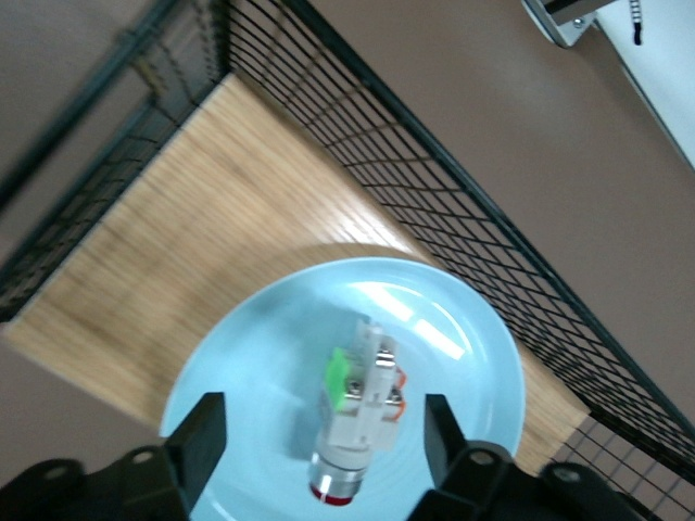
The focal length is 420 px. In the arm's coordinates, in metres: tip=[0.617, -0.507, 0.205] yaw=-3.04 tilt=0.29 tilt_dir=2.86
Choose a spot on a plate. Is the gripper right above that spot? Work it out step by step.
Plate: pixel (266, 353)
Spot straight below the gripper: (318, 409)
Error right in the picture ≈ -0.018 m
Error up in the picture ≈ 0.015 m
Picture right, in the arm's axes = (cos(yaw), sin(yaw)) = (cos(-3.04), sin(-3.04)) = (-0.995, -0.101)
Picture up, in the arm's axes = (-sin(yaw), cos(yaw)) = (0.101, -0.995)
Move = error right · picture right + error up · picture up = -0.018 · (-0.995, -0.101) + 0.015 · (0.101, -0.995) = (0.019, -0.013) m
New position = tip + move = (0.617, -0.507) + (0.019, -0.013) = (0.636, -0.520) m
Length of the move = √(0.019² + (-0.013)²) = 0.023 m
Lined up (within 0.02 m)? 0.023 ≥ 0.02, so no
